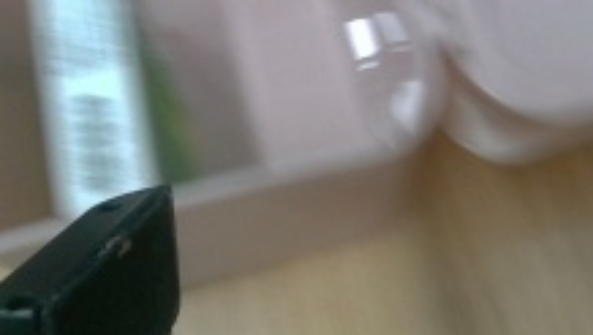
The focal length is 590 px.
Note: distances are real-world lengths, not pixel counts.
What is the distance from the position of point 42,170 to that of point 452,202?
192mm

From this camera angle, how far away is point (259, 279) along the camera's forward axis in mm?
279

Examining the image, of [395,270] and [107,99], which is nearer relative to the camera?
[107,99]

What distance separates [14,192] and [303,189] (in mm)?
128

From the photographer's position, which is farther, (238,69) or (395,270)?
(238,69)

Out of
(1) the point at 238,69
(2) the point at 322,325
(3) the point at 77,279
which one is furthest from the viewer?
(1) the point at 238,69

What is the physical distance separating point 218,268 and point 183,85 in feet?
0.341

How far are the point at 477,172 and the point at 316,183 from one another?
0.352 ft

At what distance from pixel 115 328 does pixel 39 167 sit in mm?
228

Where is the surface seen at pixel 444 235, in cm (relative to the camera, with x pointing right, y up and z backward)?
(7.1, -3.3, -27.6)

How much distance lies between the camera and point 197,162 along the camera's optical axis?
0.302 m

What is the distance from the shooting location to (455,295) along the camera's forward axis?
26.6cm

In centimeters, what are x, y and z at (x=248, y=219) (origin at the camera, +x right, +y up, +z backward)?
(-1.7, -2.0, -22.8)

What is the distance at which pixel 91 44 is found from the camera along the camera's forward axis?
22.0 cm

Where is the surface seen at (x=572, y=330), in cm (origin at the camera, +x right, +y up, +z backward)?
(12.6, -7.5, -25.5)

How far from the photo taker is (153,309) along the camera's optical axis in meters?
0.086

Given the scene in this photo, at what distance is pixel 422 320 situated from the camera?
10.40 inches

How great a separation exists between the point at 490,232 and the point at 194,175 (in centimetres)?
14.8

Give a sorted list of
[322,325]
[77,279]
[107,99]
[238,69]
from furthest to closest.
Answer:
[238,69] → [322,325] → [107,99] → [77,279]

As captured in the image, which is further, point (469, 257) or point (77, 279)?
point (469, 257)

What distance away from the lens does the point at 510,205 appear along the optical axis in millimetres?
278

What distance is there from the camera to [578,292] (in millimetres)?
261

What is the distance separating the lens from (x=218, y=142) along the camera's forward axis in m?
0.305
